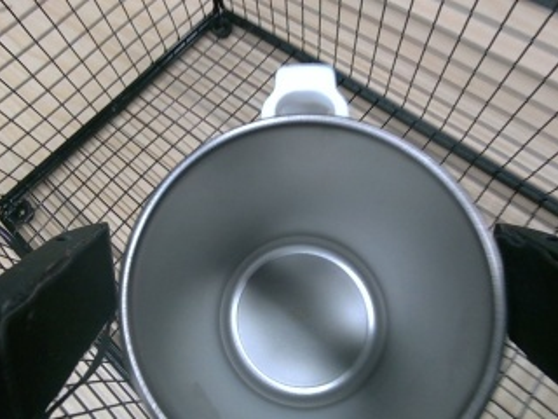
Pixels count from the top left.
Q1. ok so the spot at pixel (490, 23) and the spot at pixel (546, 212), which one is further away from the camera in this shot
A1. The spot at pixel (490, 23)

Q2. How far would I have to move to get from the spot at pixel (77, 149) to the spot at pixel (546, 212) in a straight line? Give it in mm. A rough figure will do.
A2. 275 millimetres

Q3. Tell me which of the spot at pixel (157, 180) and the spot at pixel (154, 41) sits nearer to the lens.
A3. The spot at pixel (157, 180)

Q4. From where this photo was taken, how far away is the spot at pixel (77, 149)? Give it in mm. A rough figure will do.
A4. 238 millimetres

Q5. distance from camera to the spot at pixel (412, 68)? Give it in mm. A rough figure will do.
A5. 244 millimetres

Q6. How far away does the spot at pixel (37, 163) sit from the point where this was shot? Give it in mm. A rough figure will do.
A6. 237 millimetres

